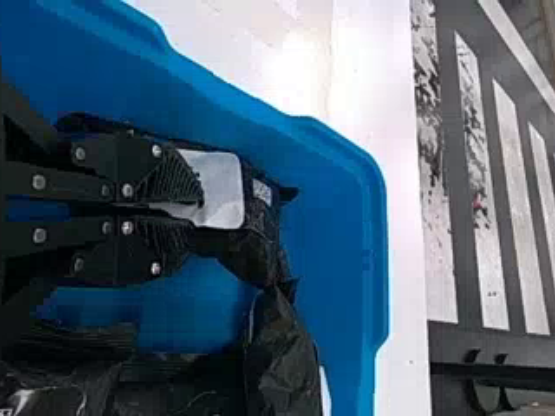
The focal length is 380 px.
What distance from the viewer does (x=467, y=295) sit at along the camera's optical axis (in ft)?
6.721

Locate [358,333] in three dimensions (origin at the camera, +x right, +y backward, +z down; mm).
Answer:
(49, -224, 76)

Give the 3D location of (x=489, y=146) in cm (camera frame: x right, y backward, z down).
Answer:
(168.6, -281.3, -49.1)

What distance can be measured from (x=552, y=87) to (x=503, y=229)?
398.4 cm

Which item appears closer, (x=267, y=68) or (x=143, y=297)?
(x=143, y=297)

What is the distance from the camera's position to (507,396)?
2.025 metres

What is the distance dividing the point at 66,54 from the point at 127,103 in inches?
1.25

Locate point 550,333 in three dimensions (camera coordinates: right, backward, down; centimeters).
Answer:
(222.7, -283.0, 103.2)

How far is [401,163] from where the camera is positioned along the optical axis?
1.384 feet

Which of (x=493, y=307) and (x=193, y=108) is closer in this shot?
(x=193, y=108)

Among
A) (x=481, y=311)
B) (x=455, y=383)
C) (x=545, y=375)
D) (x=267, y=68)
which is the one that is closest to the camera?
(x=267, y=68)

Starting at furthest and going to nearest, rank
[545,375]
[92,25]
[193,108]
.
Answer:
1. [545,375]
2. [193,108]
3. [92,25]

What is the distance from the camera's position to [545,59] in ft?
17.228

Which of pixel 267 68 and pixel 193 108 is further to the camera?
pixel 267 68

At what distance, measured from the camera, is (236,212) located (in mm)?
204

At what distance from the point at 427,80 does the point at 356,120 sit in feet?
7.305

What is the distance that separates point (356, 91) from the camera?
39.9 centimetres

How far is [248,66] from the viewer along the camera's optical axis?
31.0cm

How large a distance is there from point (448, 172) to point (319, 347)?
2264 mm

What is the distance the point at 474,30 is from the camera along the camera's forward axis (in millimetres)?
3200

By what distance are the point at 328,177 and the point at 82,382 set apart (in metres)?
0.168

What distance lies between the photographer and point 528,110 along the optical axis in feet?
12.660

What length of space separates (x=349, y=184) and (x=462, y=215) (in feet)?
7.397
